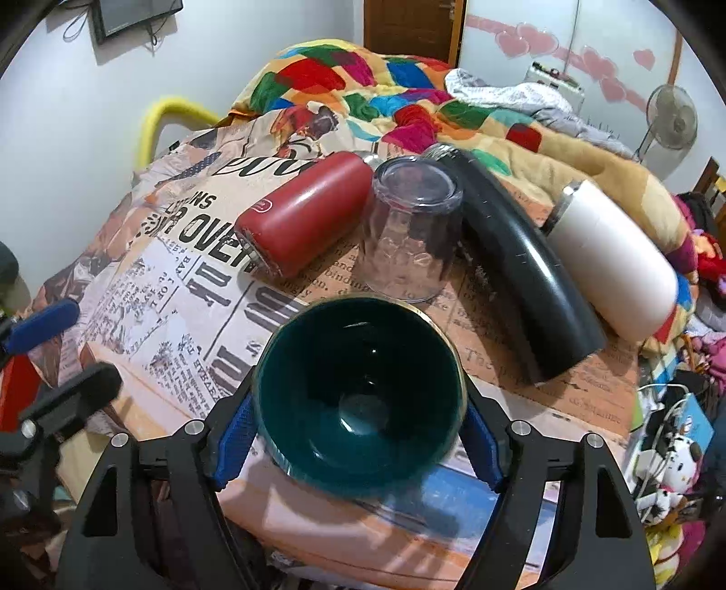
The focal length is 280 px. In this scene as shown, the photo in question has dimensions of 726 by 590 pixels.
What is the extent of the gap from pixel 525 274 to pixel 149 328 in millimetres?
293

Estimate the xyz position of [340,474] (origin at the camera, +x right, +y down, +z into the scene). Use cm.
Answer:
(-0.5, 6.4, 9.0)

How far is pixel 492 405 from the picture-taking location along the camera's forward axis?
3.24 inches

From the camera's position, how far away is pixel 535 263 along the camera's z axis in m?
0.143

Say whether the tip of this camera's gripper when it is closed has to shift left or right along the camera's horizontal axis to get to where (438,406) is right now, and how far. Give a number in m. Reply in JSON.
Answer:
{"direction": "right", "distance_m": 0.030}

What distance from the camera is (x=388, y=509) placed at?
134 millimetres

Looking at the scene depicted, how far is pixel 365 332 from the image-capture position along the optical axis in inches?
4.54

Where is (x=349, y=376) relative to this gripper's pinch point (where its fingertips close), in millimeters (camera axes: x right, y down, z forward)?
(-3, 0, 1)

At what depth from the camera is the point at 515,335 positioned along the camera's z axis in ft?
0.513

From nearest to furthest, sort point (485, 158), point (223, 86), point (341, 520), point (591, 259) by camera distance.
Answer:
point (341, 520)
point (591, 259)
point (485, 158)
point (223, 86)

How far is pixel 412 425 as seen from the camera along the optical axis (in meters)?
0.110

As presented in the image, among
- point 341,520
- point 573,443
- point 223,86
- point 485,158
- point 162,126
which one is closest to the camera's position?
point 573,443

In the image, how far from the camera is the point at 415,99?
22.19 inches

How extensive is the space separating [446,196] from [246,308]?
16.1cm

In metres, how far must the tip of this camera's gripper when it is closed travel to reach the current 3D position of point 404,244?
0.080

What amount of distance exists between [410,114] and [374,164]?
432mm

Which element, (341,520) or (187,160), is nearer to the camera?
(341,520)

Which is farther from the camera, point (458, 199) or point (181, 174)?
point (181, 174)

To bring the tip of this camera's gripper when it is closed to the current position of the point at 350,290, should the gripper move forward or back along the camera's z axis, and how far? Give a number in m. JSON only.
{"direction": "forward", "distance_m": 0.079}

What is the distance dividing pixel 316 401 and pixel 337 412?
0.57 inches

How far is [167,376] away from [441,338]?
0.202 meters

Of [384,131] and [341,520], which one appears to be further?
[384,131]

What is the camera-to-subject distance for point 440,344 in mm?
93

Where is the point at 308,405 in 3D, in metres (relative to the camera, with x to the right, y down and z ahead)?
(-0.020, 0.045, 0.115)

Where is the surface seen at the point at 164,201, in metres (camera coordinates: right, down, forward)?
(-0.333, -0.174, 0.388)

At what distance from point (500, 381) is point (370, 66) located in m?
0.871

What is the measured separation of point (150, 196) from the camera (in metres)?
0.378
